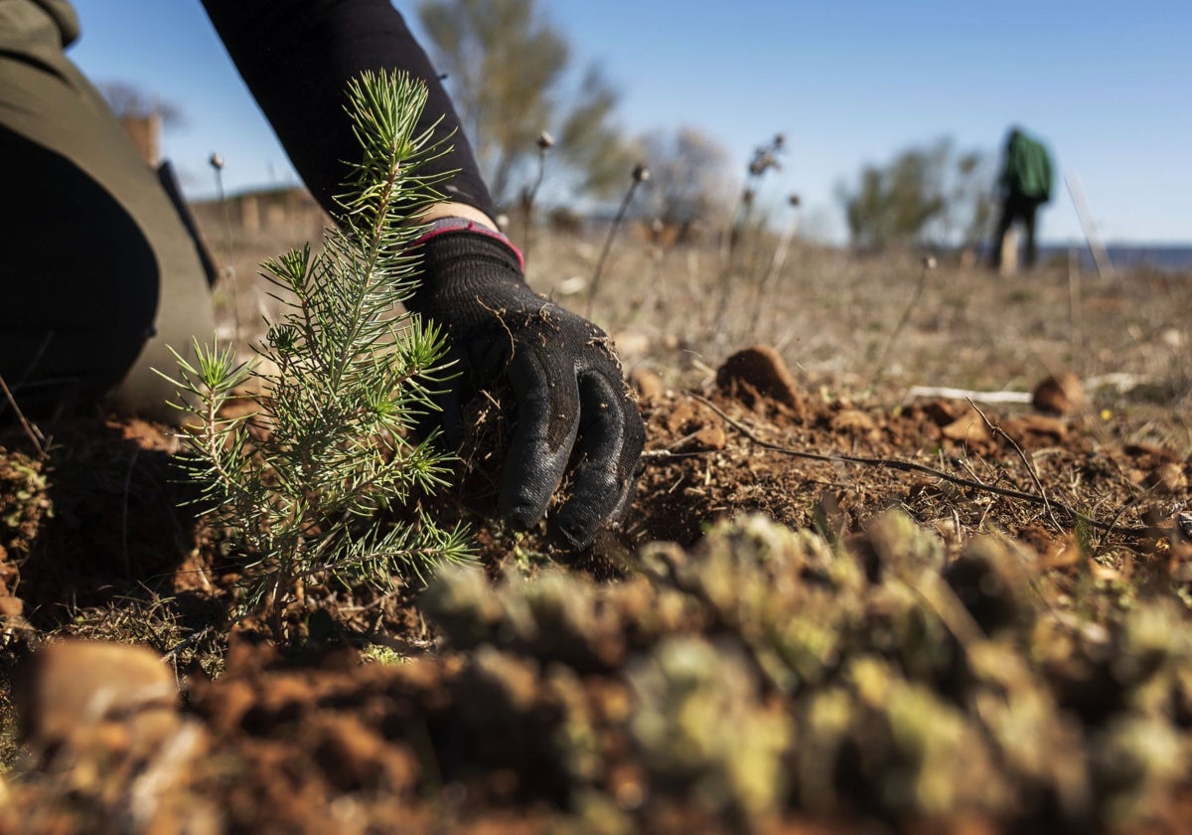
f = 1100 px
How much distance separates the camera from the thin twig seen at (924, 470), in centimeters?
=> Looks like 63.2 centimeters.
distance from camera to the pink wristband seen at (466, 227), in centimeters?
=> I'd estimate 74.5 centimeters.
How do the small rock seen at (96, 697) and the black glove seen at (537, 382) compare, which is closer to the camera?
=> The small rock sits closer.
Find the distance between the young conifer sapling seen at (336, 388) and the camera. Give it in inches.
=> The camera is 22.5 inches from the young conifer sapling seen at (336, 388).
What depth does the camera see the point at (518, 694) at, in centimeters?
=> The point at (518, 694) sits about 36.4 centimeters away.
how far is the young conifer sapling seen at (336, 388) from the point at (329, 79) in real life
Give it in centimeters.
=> Just about 28.7 centimeters.
